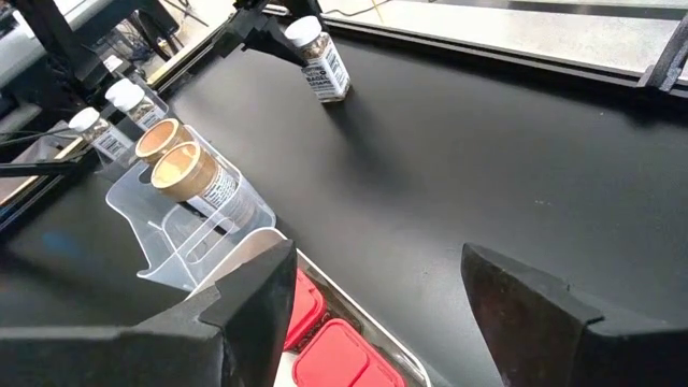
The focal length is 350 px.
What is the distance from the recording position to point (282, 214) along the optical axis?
0.41m

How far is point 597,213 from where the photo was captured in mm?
275

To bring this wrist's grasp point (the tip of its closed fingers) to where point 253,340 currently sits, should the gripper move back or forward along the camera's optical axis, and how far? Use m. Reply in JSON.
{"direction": "back", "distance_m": 0.039}

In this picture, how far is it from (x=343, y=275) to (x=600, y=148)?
258 millimetres

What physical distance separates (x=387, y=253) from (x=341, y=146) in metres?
0.17

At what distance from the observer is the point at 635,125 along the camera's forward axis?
304mm

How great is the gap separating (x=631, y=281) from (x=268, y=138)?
447 mm

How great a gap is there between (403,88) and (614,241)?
29.5 centimetres

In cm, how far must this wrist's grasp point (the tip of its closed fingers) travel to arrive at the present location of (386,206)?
25.3

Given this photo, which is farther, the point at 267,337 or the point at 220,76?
the point at 220,76

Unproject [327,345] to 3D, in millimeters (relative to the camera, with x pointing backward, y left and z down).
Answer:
(-208, 13, 89)

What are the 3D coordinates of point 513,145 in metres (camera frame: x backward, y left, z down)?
(-0.342, -0.162, -0.052)

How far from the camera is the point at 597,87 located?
1.114ft

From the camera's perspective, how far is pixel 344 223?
1.213 ft

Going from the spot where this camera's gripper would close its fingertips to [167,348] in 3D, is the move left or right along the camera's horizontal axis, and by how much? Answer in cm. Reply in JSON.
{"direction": "left", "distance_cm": 3.3}

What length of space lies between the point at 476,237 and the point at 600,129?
6.01 inches

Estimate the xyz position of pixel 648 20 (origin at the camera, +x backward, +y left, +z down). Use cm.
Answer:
(-36.0, -31.2, -18.5)

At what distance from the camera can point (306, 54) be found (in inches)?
17.06

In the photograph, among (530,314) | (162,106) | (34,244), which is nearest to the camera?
(530,314)

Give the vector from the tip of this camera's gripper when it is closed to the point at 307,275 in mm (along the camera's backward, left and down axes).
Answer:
(-148, 41, 39)

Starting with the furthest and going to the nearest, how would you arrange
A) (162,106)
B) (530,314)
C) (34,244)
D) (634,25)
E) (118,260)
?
(34,244) > (162,106) > (118,260) > (634,25) > (530,314)

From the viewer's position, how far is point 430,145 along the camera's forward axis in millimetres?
385

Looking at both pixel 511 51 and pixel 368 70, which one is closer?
pixel 511 51

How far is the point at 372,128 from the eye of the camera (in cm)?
43.9

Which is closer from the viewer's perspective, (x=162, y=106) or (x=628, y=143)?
(x=628, y=143)

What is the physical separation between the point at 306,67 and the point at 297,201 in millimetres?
180

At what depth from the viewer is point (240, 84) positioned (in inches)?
25.95
